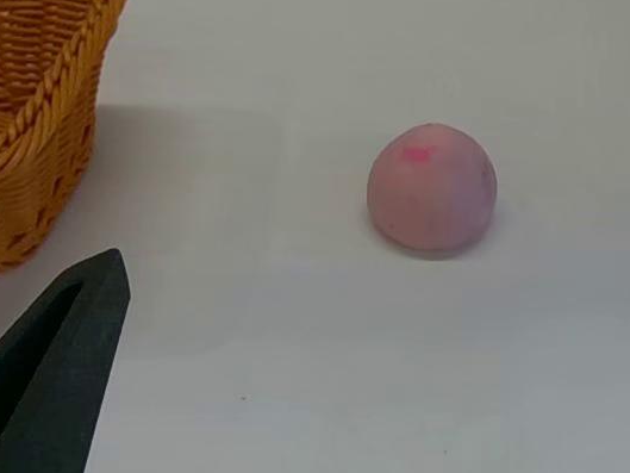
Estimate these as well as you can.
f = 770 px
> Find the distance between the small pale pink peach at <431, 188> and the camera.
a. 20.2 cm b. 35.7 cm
b
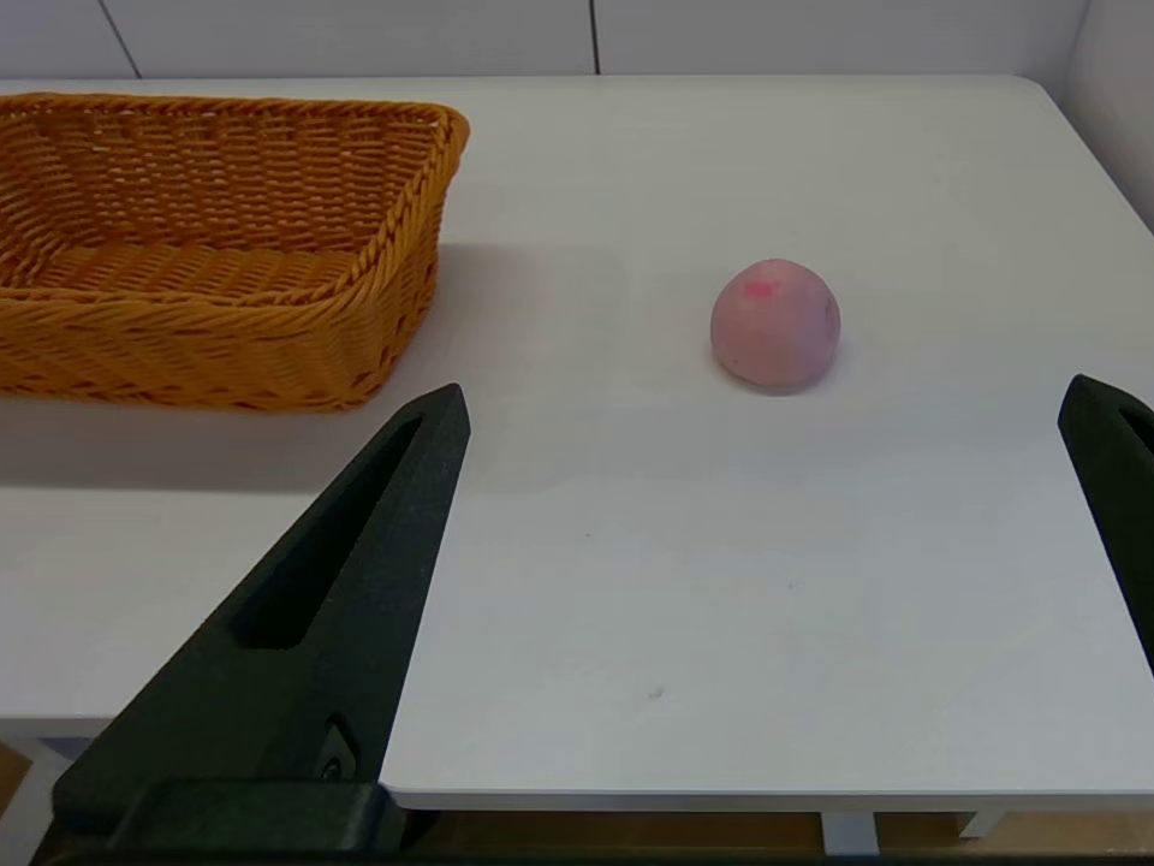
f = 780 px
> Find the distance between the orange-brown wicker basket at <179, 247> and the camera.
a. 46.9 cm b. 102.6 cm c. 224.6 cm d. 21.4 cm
a
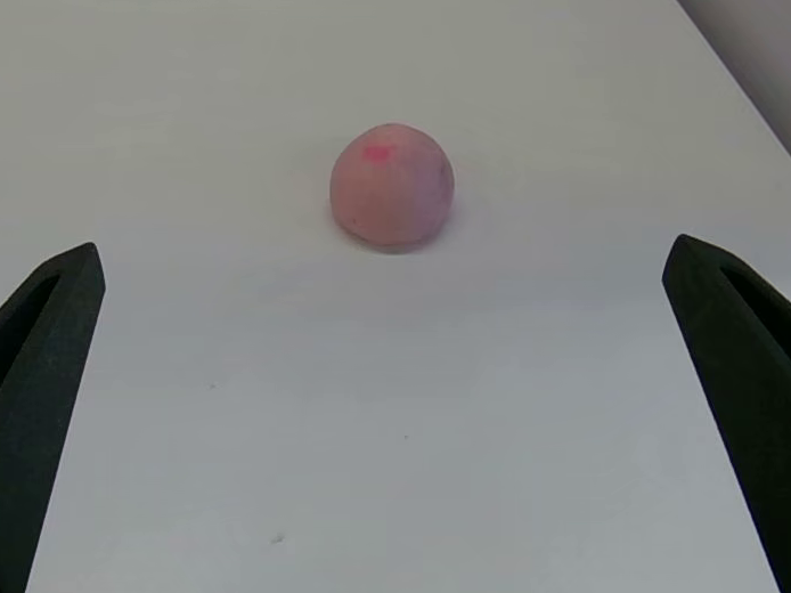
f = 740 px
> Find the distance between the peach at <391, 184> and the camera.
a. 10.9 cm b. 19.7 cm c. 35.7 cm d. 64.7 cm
c
